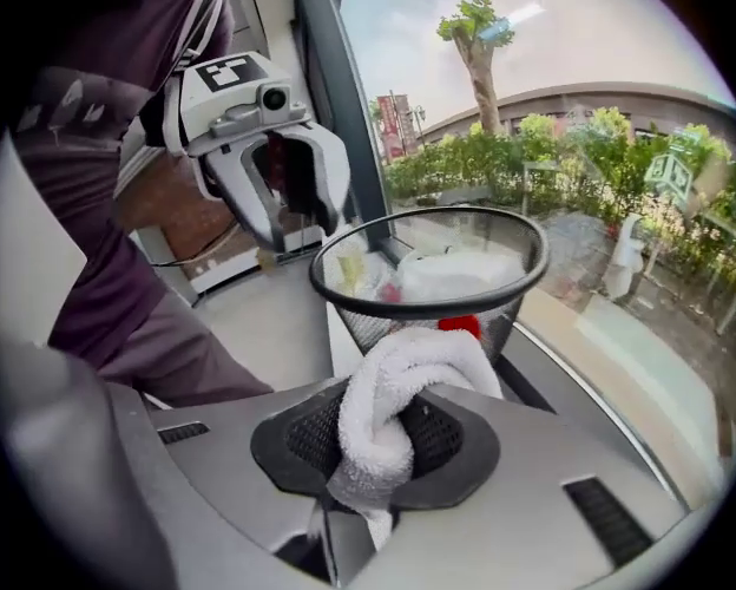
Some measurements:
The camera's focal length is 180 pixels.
Compute the depth of point x=242, y=177 in camera coordinates. Answer in millimeters. Roughly is fine. -> 90 mm.
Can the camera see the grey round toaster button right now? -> Nope.
How far off is point x=376, y=407 from whoever took this picture (millimeters)? Roughly is fine. -> 80 mm.
depth of the cloth at x=392, y=374
Answer in millimeters. Roughly is fine. -> 86 mm.
